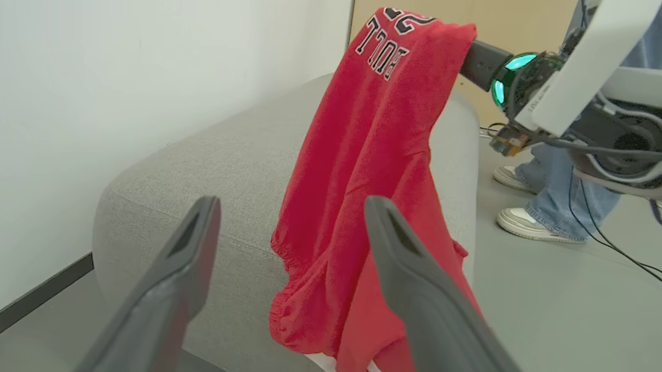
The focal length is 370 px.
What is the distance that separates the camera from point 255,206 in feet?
1.594

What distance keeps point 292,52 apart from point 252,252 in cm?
115.5

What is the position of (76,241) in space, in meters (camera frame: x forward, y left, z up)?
(0.758, 0.573, -0.125)

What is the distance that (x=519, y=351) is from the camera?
2.411 feet

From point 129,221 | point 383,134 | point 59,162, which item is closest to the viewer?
point 383,134

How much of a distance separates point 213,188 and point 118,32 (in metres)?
0.479

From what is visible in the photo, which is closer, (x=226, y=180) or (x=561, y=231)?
(x=226, y=180)

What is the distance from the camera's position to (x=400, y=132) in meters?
0.243

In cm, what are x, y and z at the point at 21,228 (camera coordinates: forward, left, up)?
(63.4, 59.6, -8.3)

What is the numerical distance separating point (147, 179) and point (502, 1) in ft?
4.828

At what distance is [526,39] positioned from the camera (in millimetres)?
1441

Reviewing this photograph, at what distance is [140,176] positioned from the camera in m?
0.537

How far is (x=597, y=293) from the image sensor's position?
0.933 metres

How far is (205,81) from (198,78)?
34 mm

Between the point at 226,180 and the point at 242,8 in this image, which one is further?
the point at 242,8

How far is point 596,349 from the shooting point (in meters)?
0.768

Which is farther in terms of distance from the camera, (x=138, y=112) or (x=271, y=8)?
(x=271, y=8)

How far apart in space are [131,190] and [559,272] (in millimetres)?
1042

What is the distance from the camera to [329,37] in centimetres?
170.0

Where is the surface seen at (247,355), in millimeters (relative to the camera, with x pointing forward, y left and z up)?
(478, 112, -229)

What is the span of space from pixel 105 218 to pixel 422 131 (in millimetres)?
476

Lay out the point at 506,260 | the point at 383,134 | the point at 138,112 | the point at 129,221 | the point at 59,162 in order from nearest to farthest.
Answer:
the point at 383,134 → the point at 129,221 → the point at 59,162 → the point at 138,112 → the point at 506,260

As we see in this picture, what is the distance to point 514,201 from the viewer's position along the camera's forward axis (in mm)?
1310
